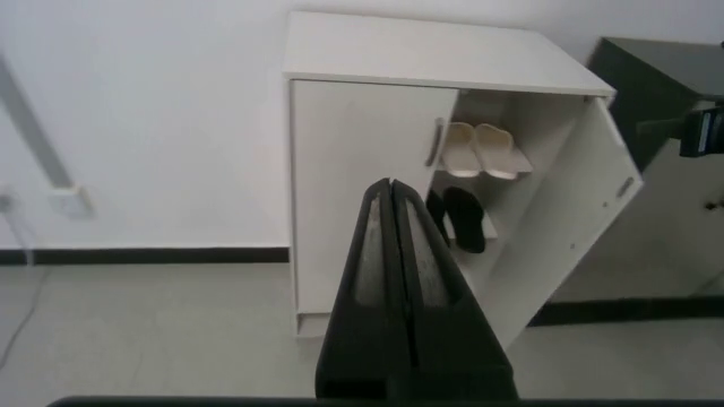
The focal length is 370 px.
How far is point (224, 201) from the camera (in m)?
0.975
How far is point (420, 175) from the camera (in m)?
0.634
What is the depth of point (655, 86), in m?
0.661
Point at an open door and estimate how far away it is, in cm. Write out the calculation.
Position in the image: (588, 215)
Edges: (528, 209), (590, 244)
Apparent span = √((590 - 528)² + (244 - 209)²) = 71 px
Real span ≈ 13.5 cm
Distance = focal length · real span / apparent span = 370 · 13.5 / 71 = 70.4 cm
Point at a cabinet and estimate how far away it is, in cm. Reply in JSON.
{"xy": [430, 51], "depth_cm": 58.7}
